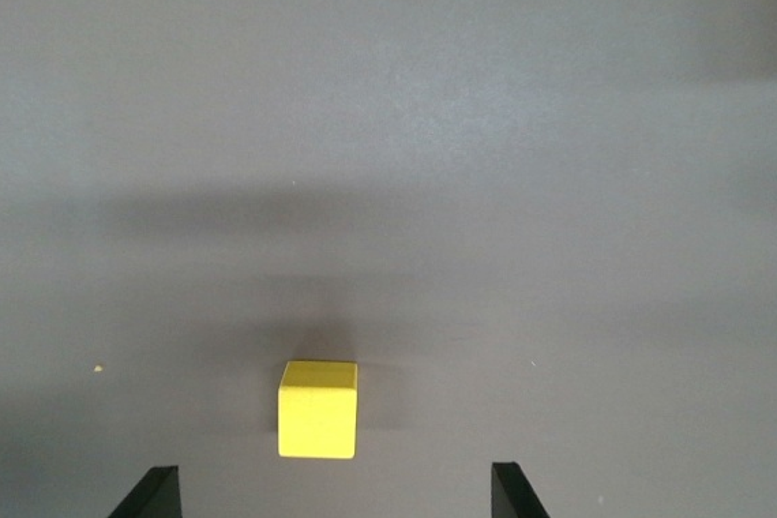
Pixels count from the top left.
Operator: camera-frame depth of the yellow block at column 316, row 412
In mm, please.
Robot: about 331 millimeters
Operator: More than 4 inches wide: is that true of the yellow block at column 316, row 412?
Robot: no
